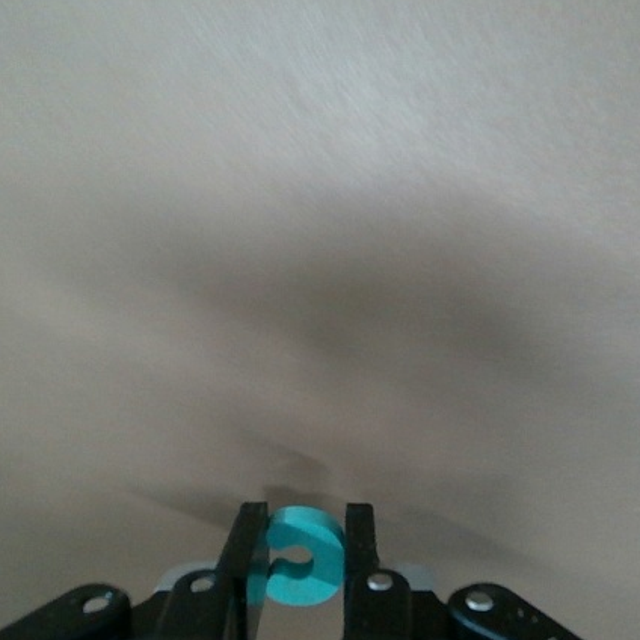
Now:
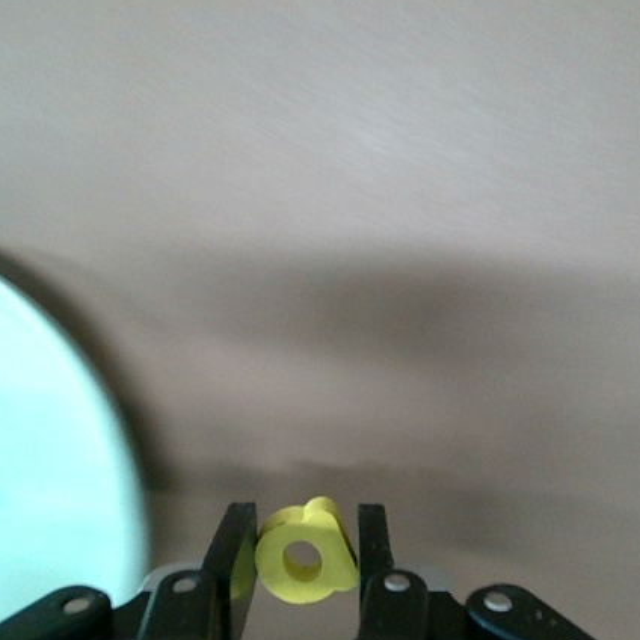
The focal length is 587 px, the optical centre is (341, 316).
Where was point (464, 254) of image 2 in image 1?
[142, 152]
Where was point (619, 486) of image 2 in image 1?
[269, 465]
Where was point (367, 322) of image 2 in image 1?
[17, 205]
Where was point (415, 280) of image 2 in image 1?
[81, 168]
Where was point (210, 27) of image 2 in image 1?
out of view
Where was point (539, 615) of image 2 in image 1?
on the gripper
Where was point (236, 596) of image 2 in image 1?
on the gripper
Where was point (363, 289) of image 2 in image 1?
[17, 163]
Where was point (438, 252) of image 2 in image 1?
[112, 142]
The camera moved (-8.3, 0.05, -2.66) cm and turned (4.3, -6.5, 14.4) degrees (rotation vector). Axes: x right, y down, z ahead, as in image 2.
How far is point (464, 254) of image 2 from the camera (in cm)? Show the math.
Same point in image 1: (142, 152)
Lens distortion: small
Corrected for the turn = (142, 152) rotated by (-4.3, 6.5, -14.4) degrees = (188, 246)
Parallax in x = 188 − 464 = -276 px
Pixels from centre = 188 − 341 = -153 px
Depth = (focal length × move right − pixels from centre × move ahead) ÷ parallax = (587 × (-8.3) − (-153) × (-2.66)) ÷ (-276) = (-4872.1 − 406.98) ÷ (-276) = -5279.08 ÷ (-276) = 19.1 cm
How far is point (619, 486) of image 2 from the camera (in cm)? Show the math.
Same point in image 1: (269, 465)
Lens distortion: small
Corrected for the turn = (269, 465) rotated by (-4.3, 6.5, -14.4) degrees = (380, 517)
Parallax in x = 380 − 619 = -239 px
Pixels from centre = 380 − 341 = 39 px
Depth = (focal length × move right − pixels from centre × move ahead) ÷ parallax = (587 × (-8.3) − 39 × (-2.66)) ÷ (-239) = (-4872.1 − (-103.74)) ÷ (-239) = -4768.36 ÷ (-239) = 20.0 cm
